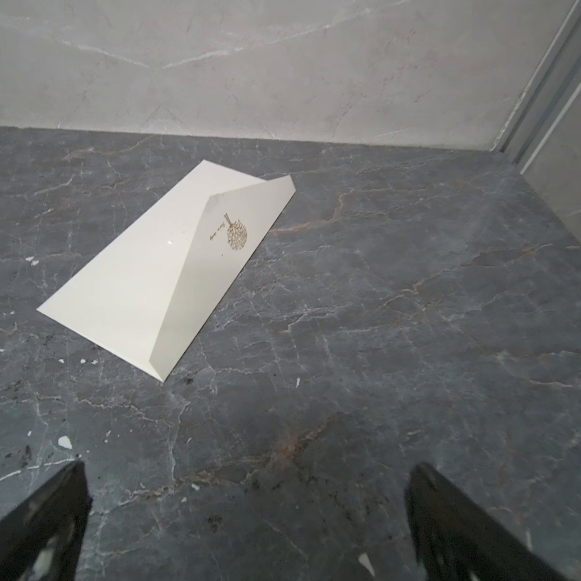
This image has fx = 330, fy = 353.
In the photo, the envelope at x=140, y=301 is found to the left of the gripper.
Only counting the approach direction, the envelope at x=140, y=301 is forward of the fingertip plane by 14.9 cm.
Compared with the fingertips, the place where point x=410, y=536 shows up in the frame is lower.
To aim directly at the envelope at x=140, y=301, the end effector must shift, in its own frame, down.
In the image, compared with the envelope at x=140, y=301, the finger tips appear lower.
